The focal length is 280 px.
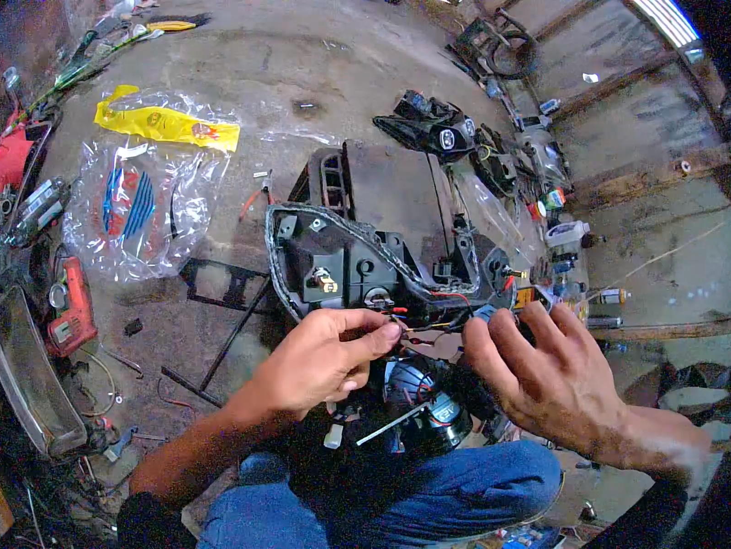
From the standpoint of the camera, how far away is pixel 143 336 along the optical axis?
0.436 m

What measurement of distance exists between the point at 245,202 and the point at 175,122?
28.5cm

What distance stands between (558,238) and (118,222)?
1.513 meters

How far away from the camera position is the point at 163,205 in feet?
1.524

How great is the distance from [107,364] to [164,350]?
0.149 meters

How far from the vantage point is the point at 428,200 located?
0.440 meters

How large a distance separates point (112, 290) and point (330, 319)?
0.514 metres

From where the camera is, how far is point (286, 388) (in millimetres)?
178

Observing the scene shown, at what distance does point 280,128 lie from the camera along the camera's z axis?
66.3cm

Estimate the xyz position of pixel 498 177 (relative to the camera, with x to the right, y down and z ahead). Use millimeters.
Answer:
(498, -353, 908)

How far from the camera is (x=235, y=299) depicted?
0.543 meters

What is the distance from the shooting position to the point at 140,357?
42.2 cm

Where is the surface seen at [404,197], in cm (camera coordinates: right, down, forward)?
(6.1, -11.9, 42.1)

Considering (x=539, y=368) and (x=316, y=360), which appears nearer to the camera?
(x=539, y=368)

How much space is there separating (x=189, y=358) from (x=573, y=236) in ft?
4.678

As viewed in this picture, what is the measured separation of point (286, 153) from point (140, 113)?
0.409 metres

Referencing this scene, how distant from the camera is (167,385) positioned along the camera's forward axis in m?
0.439

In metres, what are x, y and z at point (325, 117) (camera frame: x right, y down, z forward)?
(-0.109, -0.466, 0.734)

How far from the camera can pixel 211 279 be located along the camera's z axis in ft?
1.721
